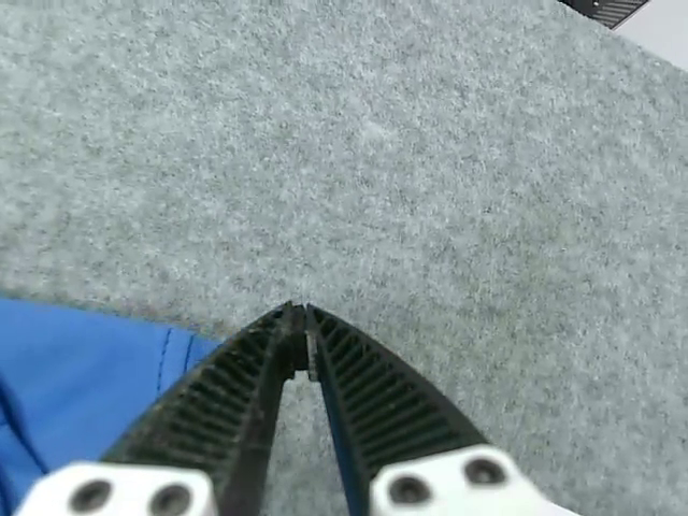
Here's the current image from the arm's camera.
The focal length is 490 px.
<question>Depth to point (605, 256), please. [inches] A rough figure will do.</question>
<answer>Roughly 9 inches.</answer>
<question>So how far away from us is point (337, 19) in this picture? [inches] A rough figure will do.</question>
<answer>It's 8 inches away.</answer>
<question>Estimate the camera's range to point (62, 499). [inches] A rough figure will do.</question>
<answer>Maybe 3 inches.</answer>
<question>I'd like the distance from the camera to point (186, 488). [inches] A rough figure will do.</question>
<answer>Around 3 inches.</answer>
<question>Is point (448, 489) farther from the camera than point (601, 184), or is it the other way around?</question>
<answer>Point (601, 184) is the more distant one.</answer>
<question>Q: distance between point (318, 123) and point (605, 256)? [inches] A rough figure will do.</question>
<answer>Roughly 5 inches in a straight line.</answer>
